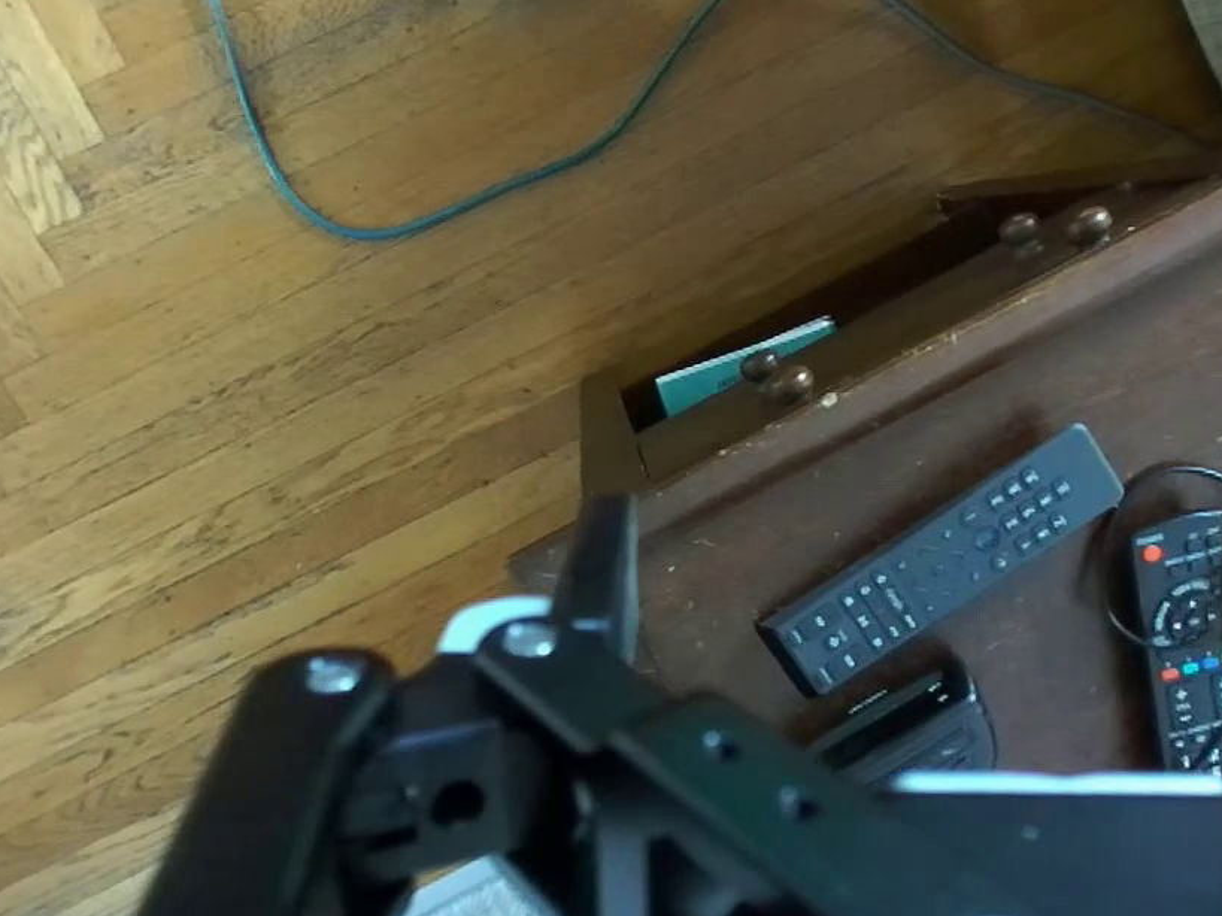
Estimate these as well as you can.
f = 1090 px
The segment joining the longer black remote at (1195, 630) and the slim remote at (949, 557) has a length of 131 millimetres.
The distance between the lens and the longer black remote at (1195, 630) is 532 millimetres.
In real life, the slim remote at (949, 557) is about 179 millimetres long.
To grasp the slim remote at (949, 557), the gripper must open about 45 millimetres.
